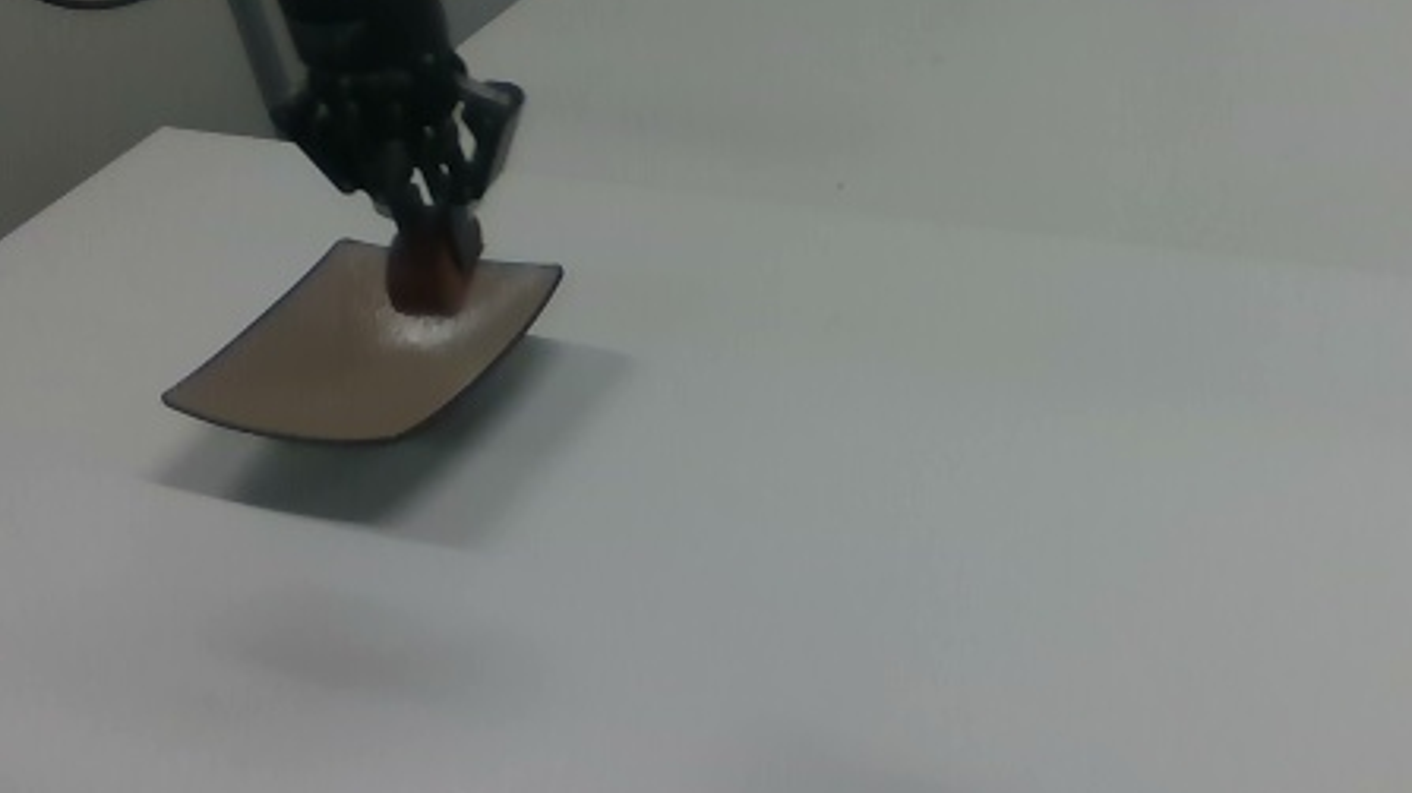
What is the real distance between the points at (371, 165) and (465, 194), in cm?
5.0
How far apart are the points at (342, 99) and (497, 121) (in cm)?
8.1
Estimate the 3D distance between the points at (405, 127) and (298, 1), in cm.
8.5
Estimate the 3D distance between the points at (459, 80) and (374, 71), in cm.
4.6
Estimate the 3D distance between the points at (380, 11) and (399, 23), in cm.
1.2
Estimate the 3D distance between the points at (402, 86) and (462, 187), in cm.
6.0
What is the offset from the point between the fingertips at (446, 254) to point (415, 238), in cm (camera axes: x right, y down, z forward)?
-1.5, -0.8, -0.9
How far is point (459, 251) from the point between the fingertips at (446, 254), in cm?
2.1
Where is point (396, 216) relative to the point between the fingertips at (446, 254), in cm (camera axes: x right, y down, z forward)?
-2.2, -1.9, -2.1
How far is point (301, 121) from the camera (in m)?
0.97
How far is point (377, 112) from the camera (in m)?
0.95
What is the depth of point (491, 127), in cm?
93.7
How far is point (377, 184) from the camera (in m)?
0.98
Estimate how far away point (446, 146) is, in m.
0.97
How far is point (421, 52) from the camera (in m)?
0.92
